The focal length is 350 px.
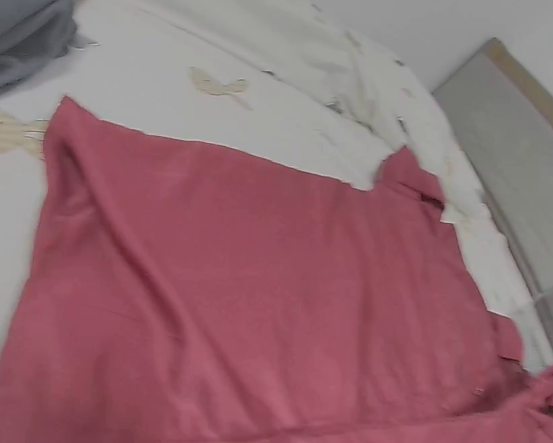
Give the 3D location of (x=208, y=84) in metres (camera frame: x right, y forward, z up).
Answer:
(-0.073, 0.406, 0.161)

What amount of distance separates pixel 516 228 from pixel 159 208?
3.989ft

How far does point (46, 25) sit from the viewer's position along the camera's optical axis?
8.87 inches

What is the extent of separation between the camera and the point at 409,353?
1.016ft

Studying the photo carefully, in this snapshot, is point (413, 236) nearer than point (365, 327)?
No

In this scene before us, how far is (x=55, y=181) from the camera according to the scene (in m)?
0.182

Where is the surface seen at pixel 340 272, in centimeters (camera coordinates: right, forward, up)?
(5.6, 30.7, -4.2)

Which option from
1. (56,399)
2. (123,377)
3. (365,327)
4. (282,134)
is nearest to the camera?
(56,399)

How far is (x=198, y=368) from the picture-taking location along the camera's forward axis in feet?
0.536

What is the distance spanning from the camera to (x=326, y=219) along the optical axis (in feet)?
1.110

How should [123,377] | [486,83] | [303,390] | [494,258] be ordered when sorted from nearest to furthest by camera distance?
[123,377]
[303,390]
[494,258]
[486,83]

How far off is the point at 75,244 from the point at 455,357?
39.5 cm

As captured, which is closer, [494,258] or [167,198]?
[167,198]

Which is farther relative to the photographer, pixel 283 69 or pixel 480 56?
pixel 480 56

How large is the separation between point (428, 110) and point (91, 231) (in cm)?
96.1

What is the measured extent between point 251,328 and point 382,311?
0.159 meters

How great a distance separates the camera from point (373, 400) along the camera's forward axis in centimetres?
23.9

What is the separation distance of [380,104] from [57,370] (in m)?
0.656

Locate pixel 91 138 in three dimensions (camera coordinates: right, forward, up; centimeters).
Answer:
(-11.7, 21.4, 6.0)

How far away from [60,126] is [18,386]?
0.165 meters

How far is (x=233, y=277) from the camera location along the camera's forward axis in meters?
0.227

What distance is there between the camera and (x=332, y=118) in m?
0.593

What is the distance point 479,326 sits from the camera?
0.456m
